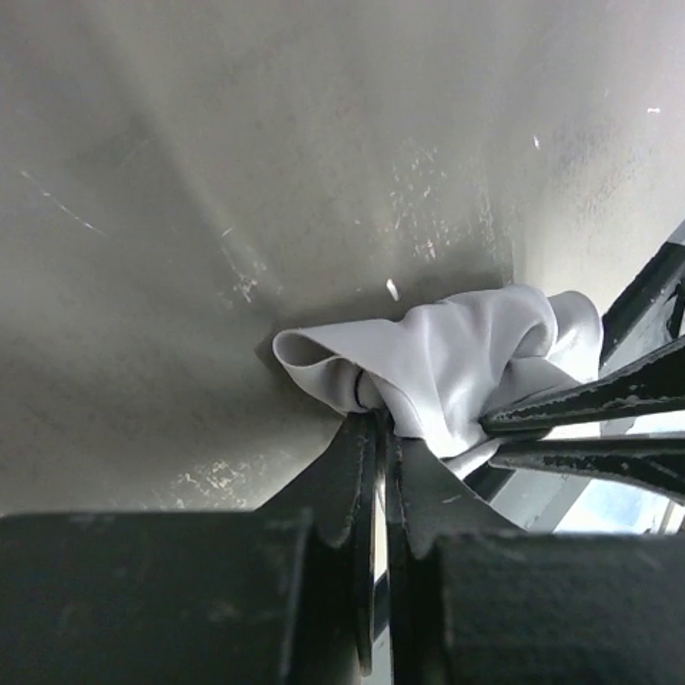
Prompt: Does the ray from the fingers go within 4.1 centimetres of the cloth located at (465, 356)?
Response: Yes.

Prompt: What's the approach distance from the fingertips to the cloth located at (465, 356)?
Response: About 0.6 centimetres.

